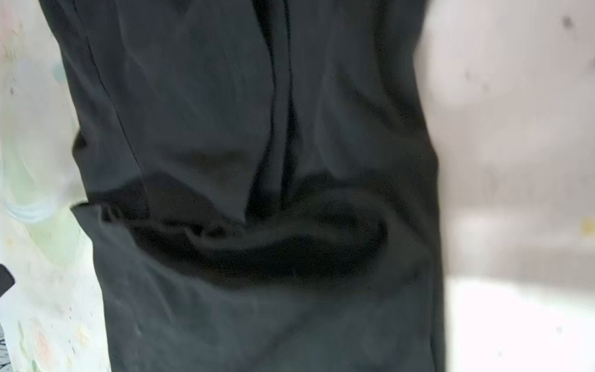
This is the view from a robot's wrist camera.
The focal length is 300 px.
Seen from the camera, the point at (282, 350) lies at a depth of 15 centimetres.
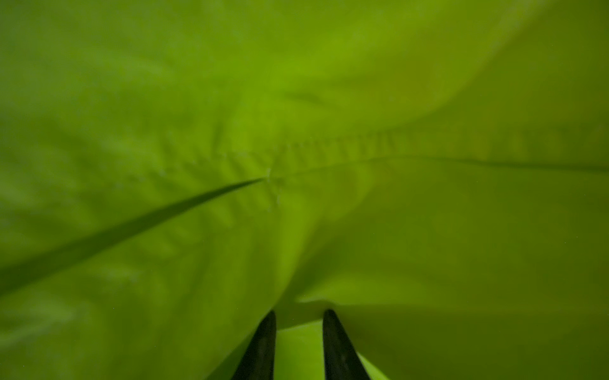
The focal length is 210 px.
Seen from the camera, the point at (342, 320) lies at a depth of 10 centimetres.
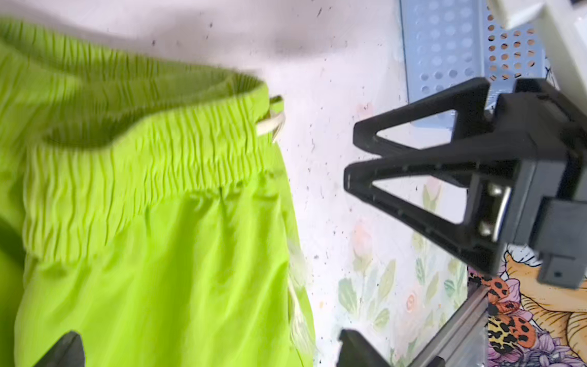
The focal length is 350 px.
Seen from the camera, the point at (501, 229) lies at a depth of 19 centimetres.
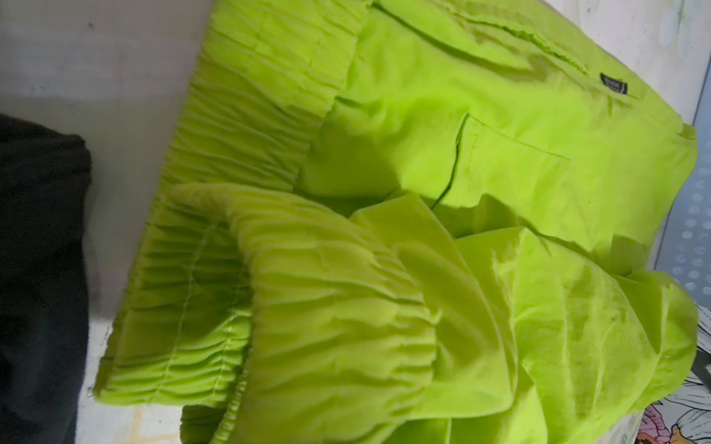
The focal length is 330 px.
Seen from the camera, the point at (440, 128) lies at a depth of 16 centimetres.
